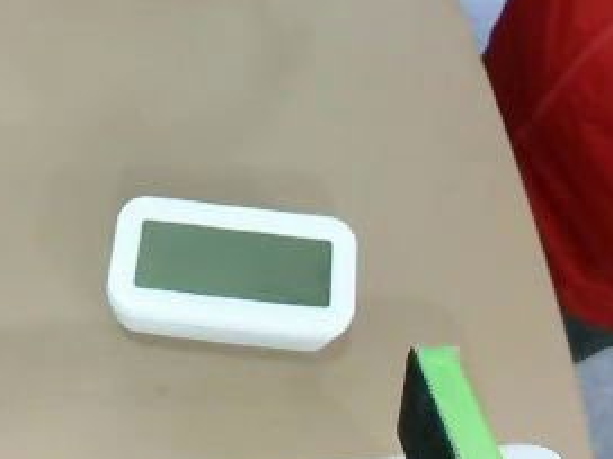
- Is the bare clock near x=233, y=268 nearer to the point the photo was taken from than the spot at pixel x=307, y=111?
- yes
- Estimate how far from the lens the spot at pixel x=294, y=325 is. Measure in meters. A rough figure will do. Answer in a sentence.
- The estimated depth of the spot at pixel x=294, y=325 from the camera is 0.45 meters.
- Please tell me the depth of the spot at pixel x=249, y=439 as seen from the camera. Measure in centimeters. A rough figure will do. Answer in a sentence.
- The spot at pixel x=249, y=439 has a depth from the camera of 46 centimeters.
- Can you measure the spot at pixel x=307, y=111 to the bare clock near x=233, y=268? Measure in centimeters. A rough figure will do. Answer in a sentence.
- The distance of the spot at pixel x=307, y=111 from the bare clock near x=233, y=268 is about 15 centimeters.
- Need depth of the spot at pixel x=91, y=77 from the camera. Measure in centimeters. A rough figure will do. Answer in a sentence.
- The spot at pixel x=91, y=77 lies at roughly 53 centimeters from the camera.
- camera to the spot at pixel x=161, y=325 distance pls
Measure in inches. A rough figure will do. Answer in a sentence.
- The distance between the lens and the spot at pixel x=161, y=325 is 17 inches.
